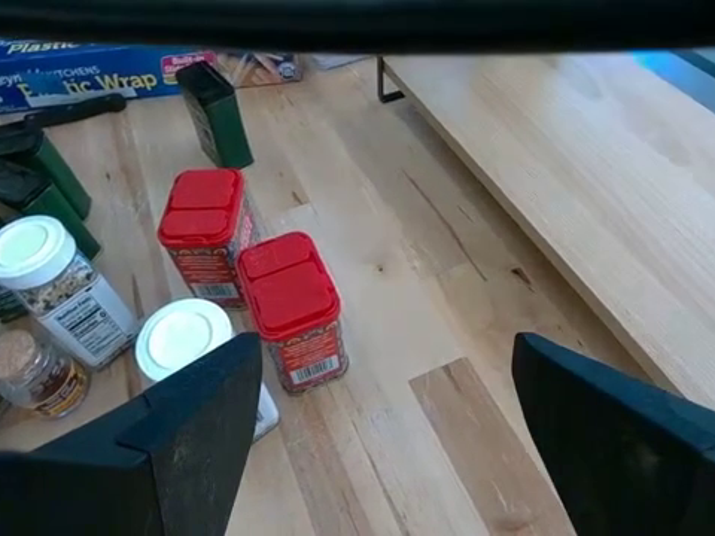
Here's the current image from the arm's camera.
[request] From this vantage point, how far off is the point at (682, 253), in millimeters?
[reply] 312 millimeters, roughly.
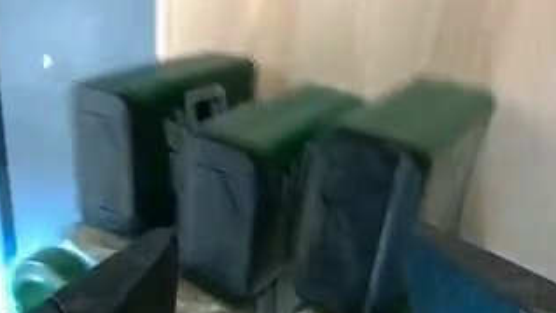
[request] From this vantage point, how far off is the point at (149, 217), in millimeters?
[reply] 210 millimeters, roughly.
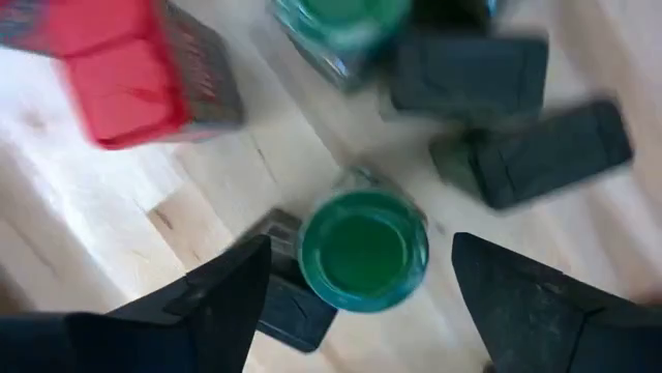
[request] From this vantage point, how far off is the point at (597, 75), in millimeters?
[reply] 194 millimeters, roughly.
